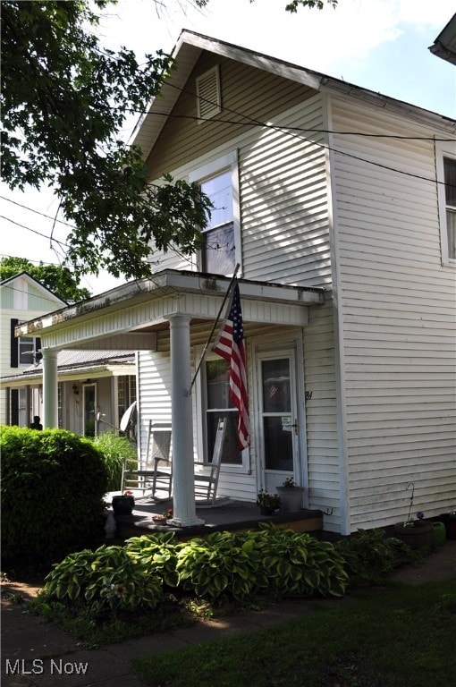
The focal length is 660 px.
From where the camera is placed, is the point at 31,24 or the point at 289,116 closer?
the point at 31,24

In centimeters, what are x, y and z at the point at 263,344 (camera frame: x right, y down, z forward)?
(50, 2, 935)

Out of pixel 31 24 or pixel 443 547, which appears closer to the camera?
pixel 31 24

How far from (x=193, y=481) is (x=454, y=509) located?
4220mm

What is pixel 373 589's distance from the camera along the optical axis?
262 inches

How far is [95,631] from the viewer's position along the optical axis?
5.43 meters

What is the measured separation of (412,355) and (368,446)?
5.16ft

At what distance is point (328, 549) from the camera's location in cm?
678

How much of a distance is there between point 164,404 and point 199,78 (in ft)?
18.1

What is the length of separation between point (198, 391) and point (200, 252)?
2266mm

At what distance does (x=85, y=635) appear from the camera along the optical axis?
5.37 metres

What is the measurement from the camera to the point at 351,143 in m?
8.80

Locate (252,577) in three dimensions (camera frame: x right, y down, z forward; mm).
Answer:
(233, 2219, 6305)

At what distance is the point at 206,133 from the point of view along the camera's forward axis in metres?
10.8

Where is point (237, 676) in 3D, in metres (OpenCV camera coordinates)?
(0.06, 2.21, 4.40)

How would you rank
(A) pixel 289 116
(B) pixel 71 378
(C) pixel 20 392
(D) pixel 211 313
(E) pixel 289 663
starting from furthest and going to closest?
(C) pixel 20 392, (B) pixel 71 378, (A) pixel 289 116, (D) pixel 211 313, (E) pixel 289 663

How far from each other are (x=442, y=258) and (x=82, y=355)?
12.5 metres

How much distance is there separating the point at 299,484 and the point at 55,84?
18.1 ft

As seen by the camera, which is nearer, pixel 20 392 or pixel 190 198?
pixel 190 198

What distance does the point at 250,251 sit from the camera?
979 cm

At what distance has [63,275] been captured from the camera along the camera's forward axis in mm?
8070

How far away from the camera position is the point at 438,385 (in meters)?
9.45

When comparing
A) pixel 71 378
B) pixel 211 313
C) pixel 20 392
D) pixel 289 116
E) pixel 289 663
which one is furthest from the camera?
pixel 20 392
